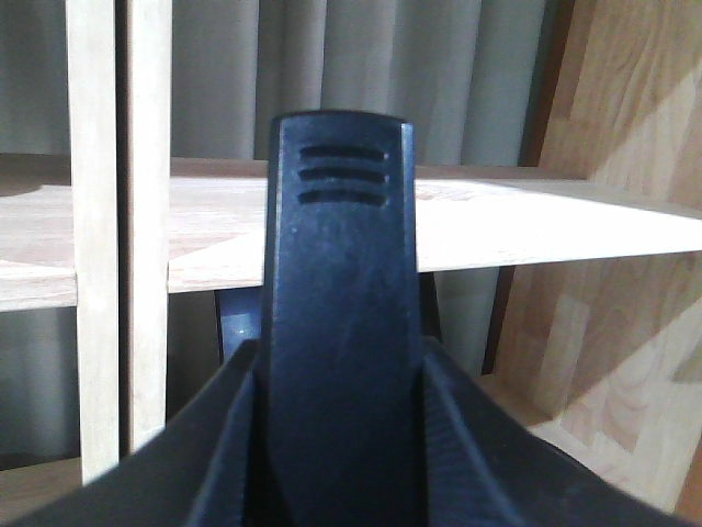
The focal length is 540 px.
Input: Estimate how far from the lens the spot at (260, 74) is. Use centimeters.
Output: roughly 65.7 cm
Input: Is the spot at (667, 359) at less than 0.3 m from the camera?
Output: no
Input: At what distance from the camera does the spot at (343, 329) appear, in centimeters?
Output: roughly 9.9 cm
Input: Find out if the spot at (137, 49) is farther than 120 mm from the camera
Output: yes
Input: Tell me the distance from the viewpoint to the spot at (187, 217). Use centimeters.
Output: roughly 34.8 cm
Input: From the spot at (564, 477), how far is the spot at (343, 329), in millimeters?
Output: roughly 43 mm
